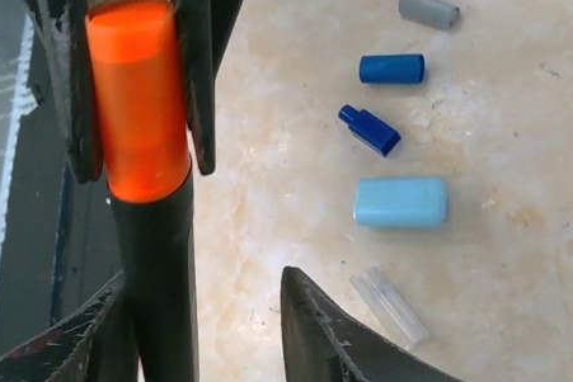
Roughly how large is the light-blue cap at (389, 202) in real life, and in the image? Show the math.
Physical size ≈ 4.1 cm
Opposite edges: (355, 202), (446, 202)
Size in the image = 446 - 355 = 91 px
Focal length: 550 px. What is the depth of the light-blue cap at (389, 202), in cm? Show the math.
Depth = focal length × physical size / size in the image = 550 × 4.1 / 91 = 24.8 cm
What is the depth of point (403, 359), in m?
0.09
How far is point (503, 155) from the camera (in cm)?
25.5
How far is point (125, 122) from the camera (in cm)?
9.4
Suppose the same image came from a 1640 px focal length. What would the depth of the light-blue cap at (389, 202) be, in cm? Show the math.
Depth = focal length × physical size / size in the image = 1640 × 4.1 / 91 = 73.9 cm
